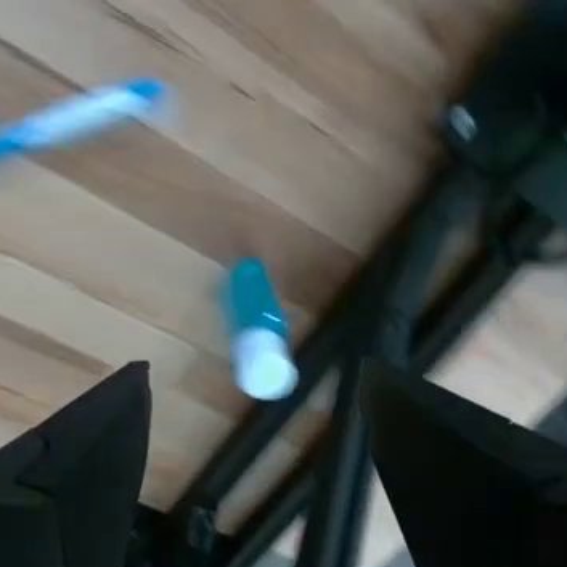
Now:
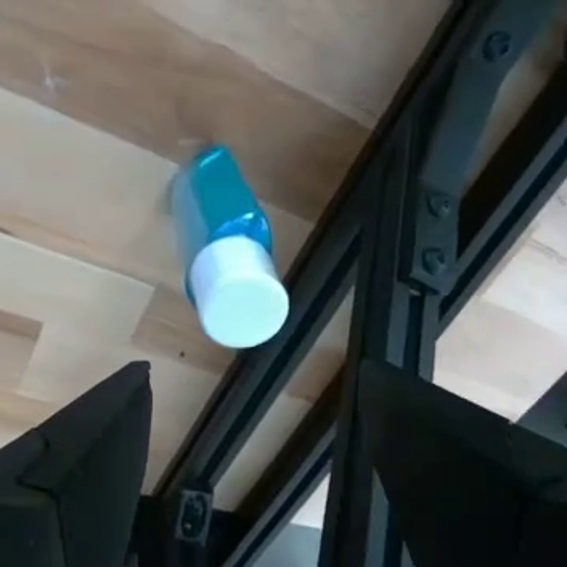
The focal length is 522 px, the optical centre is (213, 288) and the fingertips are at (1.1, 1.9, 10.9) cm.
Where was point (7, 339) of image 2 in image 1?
[83, 375]
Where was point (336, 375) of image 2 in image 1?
[323, 430]
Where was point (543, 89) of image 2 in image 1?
[477, 247]
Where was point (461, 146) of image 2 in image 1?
[415, 284]
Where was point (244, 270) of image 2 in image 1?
[267, 352]
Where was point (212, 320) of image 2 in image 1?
[241, 378]
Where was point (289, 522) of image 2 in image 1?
[273, 548]
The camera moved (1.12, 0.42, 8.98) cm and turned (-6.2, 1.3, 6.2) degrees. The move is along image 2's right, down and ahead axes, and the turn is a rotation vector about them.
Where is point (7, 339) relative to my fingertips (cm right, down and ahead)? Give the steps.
In image 1: (83, 375)
Lens distortion: small
Corrected for the turn = (83, 375) rotated by (6.2, -1.3, -6.2) degrees = (79, 332)
Parallax in x = 79 - 7 = 72 px
Pixels from centre = 79 - 213 = -134 px
Depth = (focal length × move right - pixels from centre × move ahead) / parallax = (522 × 1.12 - (-134) × 8.98) / 72 = (584.64 - (-1203.32)) / 72 = 1787.96 / 72 = 24.8 cm
Right of the camera = (x - centre x) × depth / focal length = (7 - 213) × 24.8 / 522 = -9.8 cm
Down from the camera = (y - centre y) × depth / focal length = (339 - 288) × 24.8 / 522 = 2.4 cm
From the fingertips = (right, down, depth) - fingertips = (-9.8, 2.4, 24.8) - (1.1, 1.9, 10.9) = (-10.9, 0.5, 13.9) cm
Would closing now pinch that exact spot? no
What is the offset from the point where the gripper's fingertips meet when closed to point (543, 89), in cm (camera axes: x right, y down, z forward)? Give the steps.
In image 1: (477, 247)
Lens distortion: small
Corrected for the turn = (477, 247) rotated by (6.2, -1.3, -6.2) degrees = (458, 162)
Parallax in x = 458 - 543 = -85 px
Pixels from centre = 458 - 213 = 245 px
Depth = (focal length × move right - pixels from centre × move ahead) / parallax = (522 × 1.12 - 245 × 8.98) / (-85) = (584.64 - 2200.1) / (-85) = -1615.46 / (-85) = 19.0 cm
Right of the camera ≈ 12.2 cm
Down from the camera ≈ -7.4 cm
From the fingertips = (right, down, depth) - fingertips = (12.2, -7.4, 19.0) - (1.1, 1.9, 10.9) = (11.1, -9.3, 8.1) cm
Would closing now pinch that exact spot? no
